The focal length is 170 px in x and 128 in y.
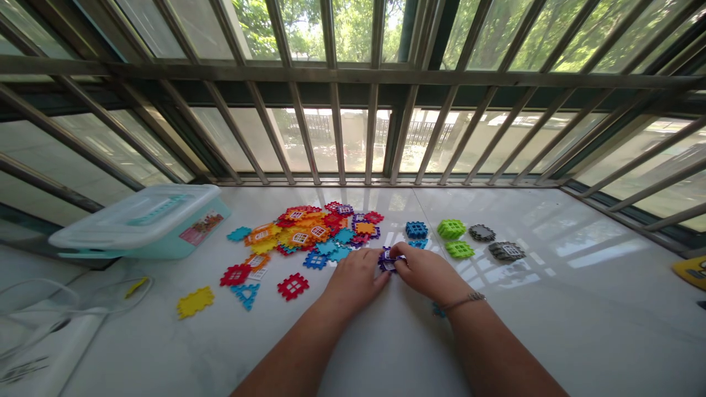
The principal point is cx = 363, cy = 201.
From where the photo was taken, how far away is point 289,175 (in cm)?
63.7

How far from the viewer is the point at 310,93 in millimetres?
480

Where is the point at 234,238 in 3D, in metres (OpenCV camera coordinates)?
(-0.344, 0.132, 0.455)

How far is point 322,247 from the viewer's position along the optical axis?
42.9cm

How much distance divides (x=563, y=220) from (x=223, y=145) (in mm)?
2633

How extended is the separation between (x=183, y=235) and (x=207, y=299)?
19.5cm

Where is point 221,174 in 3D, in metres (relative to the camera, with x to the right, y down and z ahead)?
(-0.566, -0.142, 0.679)

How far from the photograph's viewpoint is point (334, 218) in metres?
0.518

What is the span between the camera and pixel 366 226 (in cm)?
46.9

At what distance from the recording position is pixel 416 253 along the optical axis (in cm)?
31.9

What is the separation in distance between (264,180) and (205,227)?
286mm

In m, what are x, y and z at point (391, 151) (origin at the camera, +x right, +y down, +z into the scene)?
(0.100, -0.236, 0.617)

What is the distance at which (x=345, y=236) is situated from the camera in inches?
17.89

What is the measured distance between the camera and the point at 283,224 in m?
0.472

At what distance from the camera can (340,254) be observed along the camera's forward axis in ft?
1.384
